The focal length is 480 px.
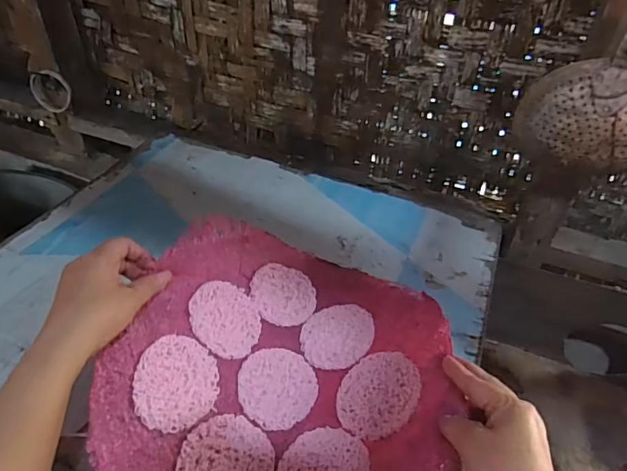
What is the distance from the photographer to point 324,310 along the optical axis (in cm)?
53.3

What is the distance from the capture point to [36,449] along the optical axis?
315 millimetres

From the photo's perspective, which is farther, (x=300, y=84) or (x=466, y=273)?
(x=300, y=84)

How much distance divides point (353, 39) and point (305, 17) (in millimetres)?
91

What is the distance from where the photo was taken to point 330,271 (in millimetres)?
582

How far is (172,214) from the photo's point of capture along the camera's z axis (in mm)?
685

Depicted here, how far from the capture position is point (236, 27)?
2.893 ft

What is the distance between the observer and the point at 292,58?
0.880 metres

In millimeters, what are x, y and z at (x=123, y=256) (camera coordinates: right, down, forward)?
(-165, 18, 419)

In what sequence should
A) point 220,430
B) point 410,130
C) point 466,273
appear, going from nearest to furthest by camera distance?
1. point 220,430
2. point 466,273
3. point 410,130

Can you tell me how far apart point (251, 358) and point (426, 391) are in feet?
0.554

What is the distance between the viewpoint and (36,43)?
0.965 meters

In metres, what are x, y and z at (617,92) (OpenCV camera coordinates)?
(0.341, -0.160, 0.541)

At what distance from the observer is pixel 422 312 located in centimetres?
47.0

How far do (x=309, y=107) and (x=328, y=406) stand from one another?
25.08 inches

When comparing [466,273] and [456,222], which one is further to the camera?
[456,222]

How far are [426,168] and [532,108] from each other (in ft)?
1.076

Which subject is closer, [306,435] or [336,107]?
[306,435]

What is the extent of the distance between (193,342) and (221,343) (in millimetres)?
29

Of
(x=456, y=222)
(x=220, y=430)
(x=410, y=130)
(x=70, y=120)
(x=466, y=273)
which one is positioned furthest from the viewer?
(x=70, y=120)

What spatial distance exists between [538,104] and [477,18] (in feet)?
0.671

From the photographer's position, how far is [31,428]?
0.314m

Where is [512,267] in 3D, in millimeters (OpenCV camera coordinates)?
(322, 52, 781)
